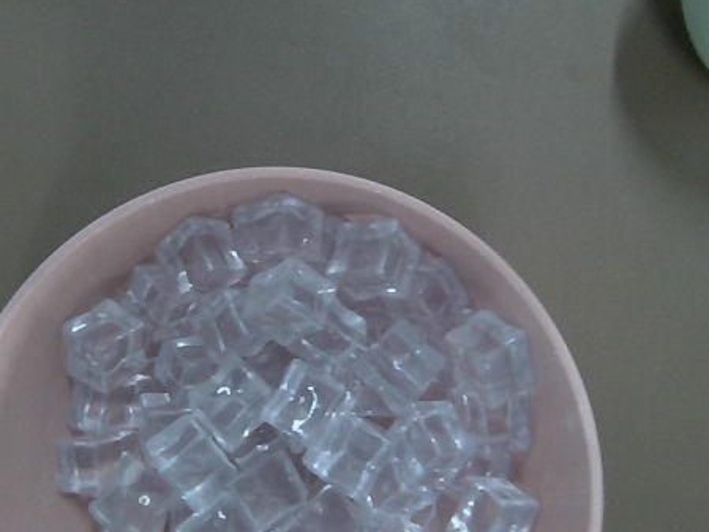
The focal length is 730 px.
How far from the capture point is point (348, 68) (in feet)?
1.083

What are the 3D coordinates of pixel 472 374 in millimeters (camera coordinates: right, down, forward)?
(43, 40, 268)

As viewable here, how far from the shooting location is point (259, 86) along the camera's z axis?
326 mm

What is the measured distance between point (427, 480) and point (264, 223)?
0.112 m

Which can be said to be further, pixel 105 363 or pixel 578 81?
pixel 578 81

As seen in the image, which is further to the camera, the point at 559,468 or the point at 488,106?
the point at 488,106

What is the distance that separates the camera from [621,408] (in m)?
0.328

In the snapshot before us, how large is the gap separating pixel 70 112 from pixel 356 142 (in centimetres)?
12.7

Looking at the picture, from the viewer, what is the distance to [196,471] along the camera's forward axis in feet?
0.873

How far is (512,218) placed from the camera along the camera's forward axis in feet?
1.086

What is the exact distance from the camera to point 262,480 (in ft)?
0.883

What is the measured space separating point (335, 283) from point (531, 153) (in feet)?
0.414

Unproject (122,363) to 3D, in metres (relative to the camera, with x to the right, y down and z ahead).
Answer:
(-0.085, 0.036, 0.264)

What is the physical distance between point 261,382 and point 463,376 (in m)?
0.074

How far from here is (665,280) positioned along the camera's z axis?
334 millimetres

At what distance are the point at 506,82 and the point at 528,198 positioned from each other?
0.176ft

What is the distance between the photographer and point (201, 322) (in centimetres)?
26.3

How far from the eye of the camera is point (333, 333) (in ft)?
0.871

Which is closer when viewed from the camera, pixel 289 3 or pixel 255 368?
pixel 255 368

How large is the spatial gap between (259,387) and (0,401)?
88 millimetres

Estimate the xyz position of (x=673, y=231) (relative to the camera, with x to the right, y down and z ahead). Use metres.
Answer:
(0.144, -0.016, 0.336)
